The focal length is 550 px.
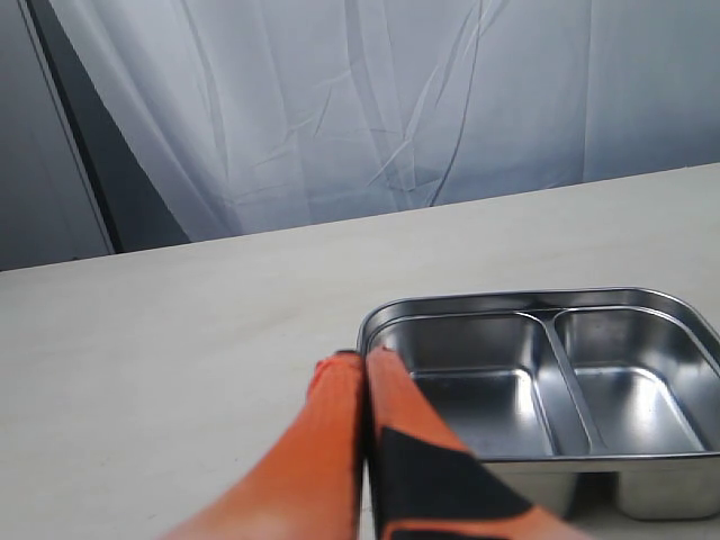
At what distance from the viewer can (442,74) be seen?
739mm

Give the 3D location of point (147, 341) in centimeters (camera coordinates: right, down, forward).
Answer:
(-19.4, 8.9, 51.5)

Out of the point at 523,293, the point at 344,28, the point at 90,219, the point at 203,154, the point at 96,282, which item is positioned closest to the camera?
the point at 523,293

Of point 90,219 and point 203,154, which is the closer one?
point 203,154

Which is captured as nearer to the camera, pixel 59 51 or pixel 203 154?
pixel 203 154

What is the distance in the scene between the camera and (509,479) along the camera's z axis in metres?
0.28

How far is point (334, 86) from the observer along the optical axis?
727 millimetres

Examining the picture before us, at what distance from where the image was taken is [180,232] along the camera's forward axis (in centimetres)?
84.2

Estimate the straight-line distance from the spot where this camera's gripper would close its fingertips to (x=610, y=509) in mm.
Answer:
264

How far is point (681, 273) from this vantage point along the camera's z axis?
51.8 centimetres

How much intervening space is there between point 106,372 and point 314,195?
1.274 feet

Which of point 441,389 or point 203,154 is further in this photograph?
point 203,154

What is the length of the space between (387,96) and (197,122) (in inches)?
9.97

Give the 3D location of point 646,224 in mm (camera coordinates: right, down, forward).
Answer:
(316, -23, 614)

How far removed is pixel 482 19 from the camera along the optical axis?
0.71 m

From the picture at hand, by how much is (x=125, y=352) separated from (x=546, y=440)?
36.1 centimetres

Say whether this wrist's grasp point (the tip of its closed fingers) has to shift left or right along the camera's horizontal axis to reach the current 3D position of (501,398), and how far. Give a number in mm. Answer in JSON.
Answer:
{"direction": "right", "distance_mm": 101}

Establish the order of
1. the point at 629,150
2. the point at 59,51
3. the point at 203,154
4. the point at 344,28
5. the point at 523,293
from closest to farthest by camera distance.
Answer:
1. the point at 523,293
2. the point at 344,28
3. the point at 203,154
4. the point at 629,150
5. the point at 59,51

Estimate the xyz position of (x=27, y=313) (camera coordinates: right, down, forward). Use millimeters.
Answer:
(-348, 72, 589)

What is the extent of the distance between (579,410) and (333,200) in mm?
527

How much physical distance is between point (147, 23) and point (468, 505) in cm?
72.0

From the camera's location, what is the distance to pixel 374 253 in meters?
0.62

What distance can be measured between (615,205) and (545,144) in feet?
0.55

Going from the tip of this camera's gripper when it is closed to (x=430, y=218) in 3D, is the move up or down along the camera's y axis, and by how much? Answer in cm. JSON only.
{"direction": "up", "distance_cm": 6.5}

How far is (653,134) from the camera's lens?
2.657 feet

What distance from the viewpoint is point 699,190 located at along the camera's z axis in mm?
677

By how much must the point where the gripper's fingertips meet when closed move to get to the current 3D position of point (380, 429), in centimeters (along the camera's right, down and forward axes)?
(0.2, -0.3, -3.4)
